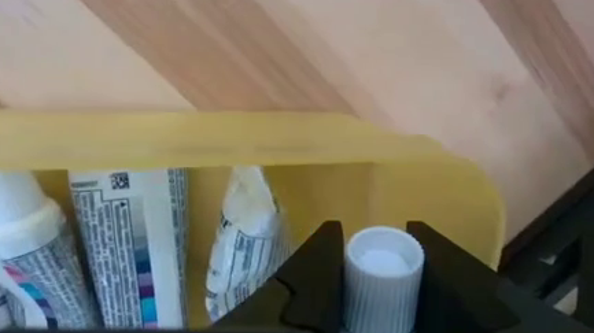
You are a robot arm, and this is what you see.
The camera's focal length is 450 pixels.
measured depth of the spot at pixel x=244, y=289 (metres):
0.148
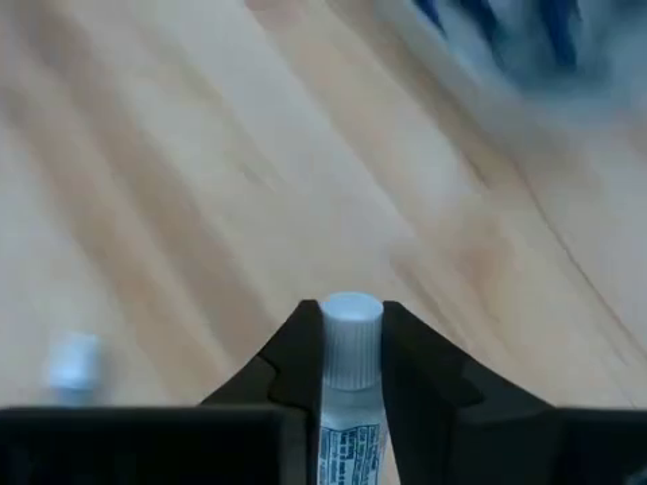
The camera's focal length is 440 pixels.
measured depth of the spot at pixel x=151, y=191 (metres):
0.263
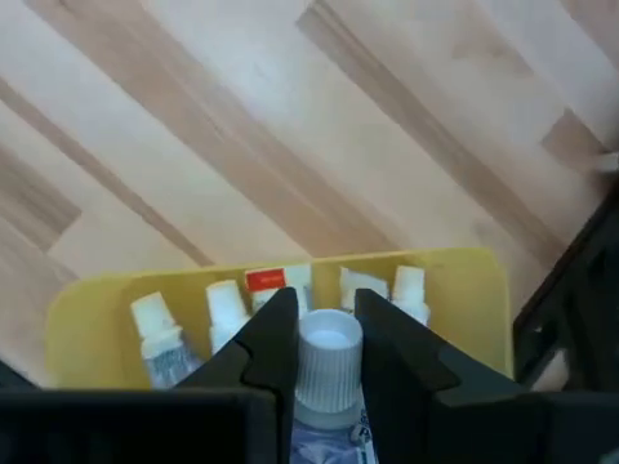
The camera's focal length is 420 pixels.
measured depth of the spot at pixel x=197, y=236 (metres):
0.224
